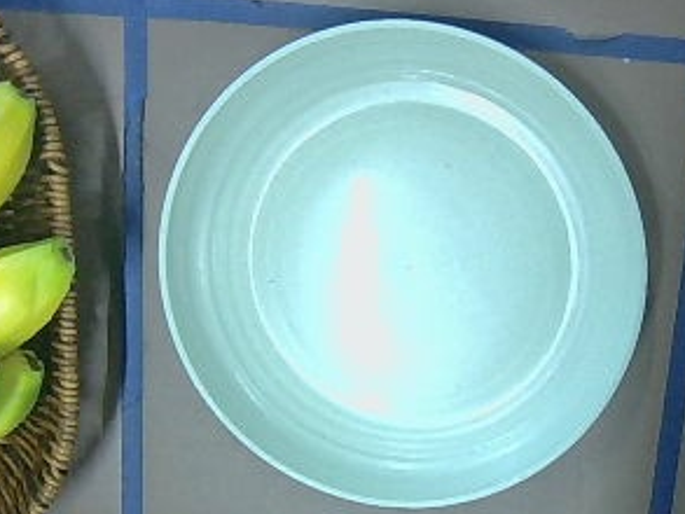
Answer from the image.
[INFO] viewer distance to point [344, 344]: 46.8 cm
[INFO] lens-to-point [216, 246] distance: 46.4 cm
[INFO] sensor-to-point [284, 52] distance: 43.3 cm
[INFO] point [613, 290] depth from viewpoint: 43.1 cm
